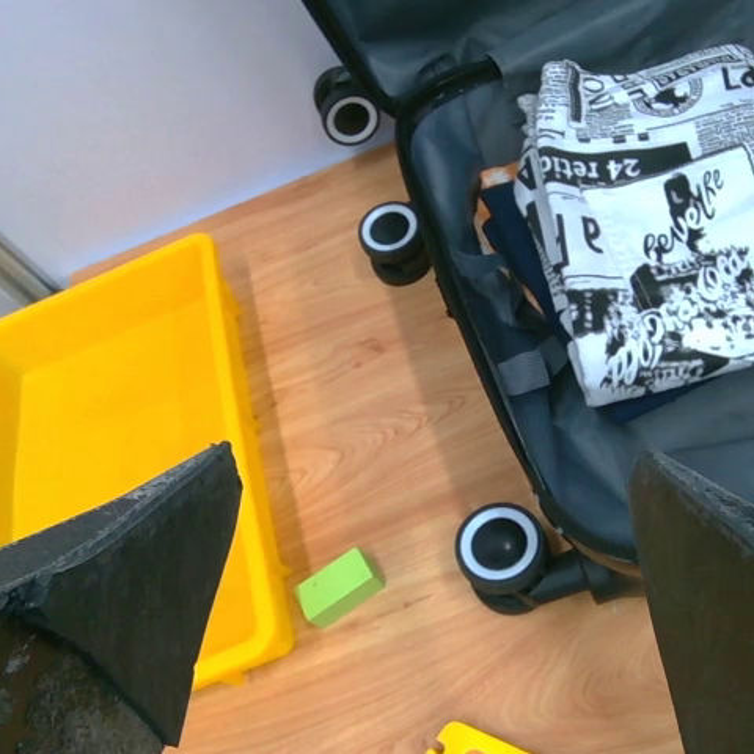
Turn this picture upside down. Is the black wheel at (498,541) then on the right or left of the small green block at (346,581)?
=> Left
In this frame rotated by 180 degrees, is the black wheel to the left or right of the small green block at (346,581)?
=> Left
